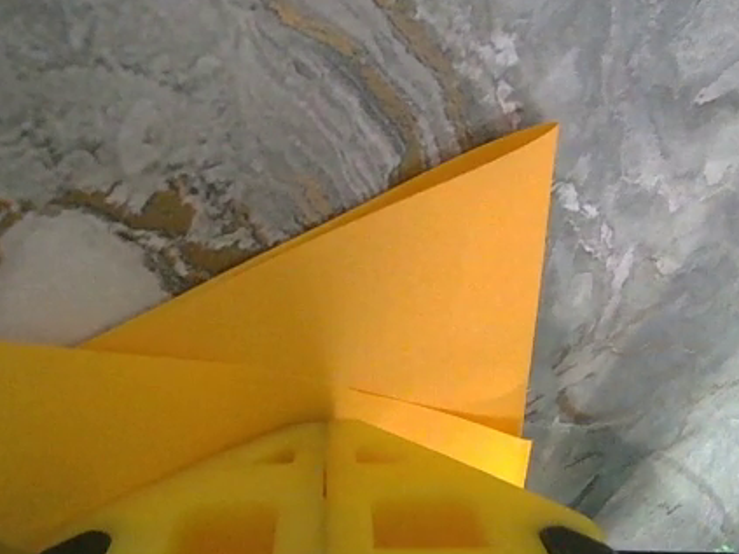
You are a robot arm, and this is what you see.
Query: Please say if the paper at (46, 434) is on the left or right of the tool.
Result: Left.
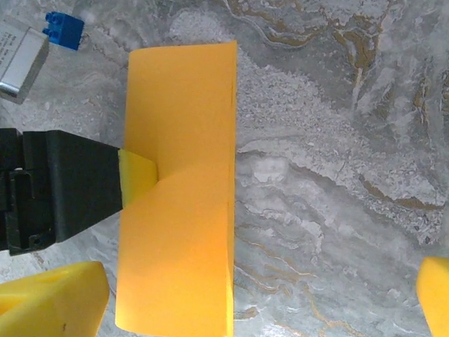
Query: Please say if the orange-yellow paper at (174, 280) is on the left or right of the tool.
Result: Left.
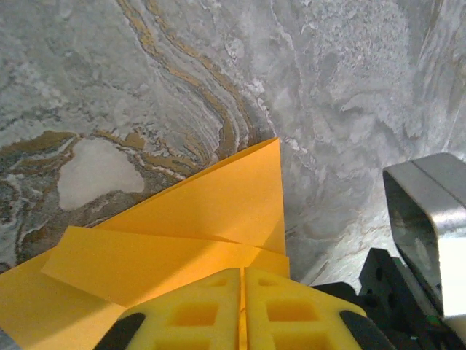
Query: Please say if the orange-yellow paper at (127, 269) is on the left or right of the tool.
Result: Left.
